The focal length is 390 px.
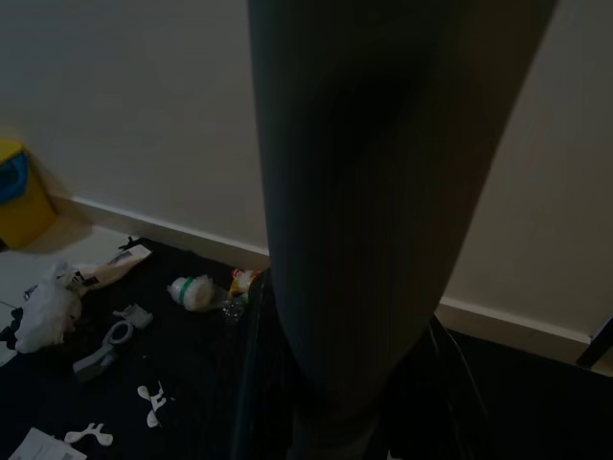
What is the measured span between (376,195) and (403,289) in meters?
0.019

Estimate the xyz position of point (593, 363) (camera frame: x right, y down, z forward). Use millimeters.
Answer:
(543, 255, 719)

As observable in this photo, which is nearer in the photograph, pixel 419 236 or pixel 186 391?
pixel 419 236

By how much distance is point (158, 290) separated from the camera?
884 mm

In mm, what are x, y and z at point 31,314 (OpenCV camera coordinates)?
(-539, 167, 745)

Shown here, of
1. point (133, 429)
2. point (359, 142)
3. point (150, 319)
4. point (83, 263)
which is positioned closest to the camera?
point (359, 142)

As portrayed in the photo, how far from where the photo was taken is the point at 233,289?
0.860m

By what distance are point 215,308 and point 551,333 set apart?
0.667m

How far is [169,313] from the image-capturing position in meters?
0.837

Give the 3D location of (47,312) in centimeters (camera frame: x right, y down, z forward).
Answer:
(-51.2, 16.5, 75.2)

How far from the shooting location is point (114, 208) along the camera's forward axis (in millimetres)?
993

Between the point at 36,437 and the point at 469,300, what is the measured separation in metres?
0.815

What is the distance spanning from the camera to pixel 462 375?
6.8 cm

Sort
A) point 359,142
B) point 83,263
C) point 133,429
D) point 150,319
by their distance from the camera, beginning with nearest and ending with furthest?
point 359,142
point 133,429
point 150,319
point 83,263

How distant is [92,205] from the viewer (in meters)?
1.016

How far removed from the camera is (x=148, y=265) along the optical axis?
94.3cm

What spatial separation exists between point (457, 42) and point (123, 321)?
90.1 centimetres

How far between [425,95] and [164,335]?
0.849m

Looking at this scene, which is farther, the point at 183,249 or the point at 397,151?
the point at 183,249

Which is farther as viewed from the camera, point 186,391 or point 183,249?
point 183,249

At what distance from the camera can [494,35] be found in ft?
0.140

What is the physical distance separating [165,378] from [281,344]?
2.503ft

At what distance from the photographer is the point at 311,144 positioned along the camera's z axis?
50 mm
